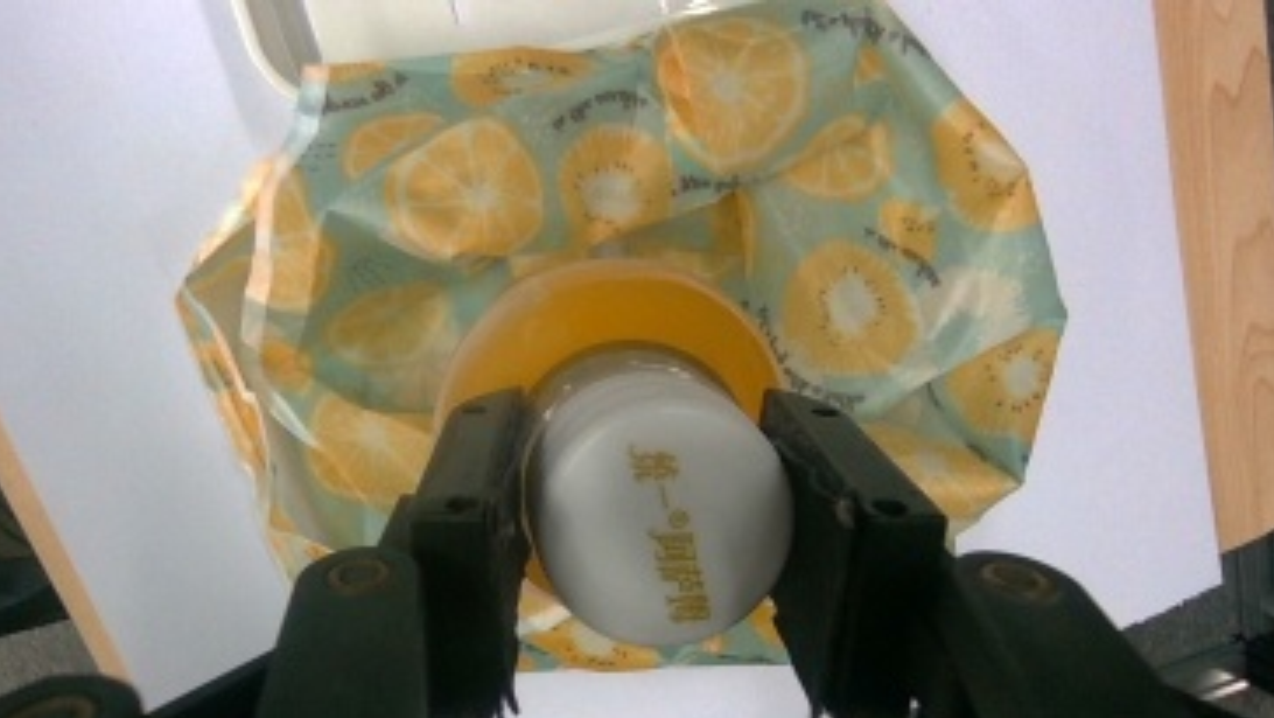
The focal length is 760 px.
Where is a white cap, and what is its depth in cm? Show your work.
Location: (656, 485)
Endpoints: (659, 369), (659, 642)
Size in the image = 642 - 369 = 273 px
Real size ≈ 3.2 cm
Distance from the camera = focal length * real size / size in the image = 760 * 3.2 / 273 = 8.9 cm
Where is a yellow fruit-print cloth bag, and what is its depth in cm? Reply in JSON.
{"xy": [761, 148], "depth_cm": 24.8}
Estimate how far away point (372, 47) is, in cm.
28.0
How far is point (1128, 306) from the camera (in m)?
0.344
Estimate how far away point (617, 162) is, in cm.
24.7
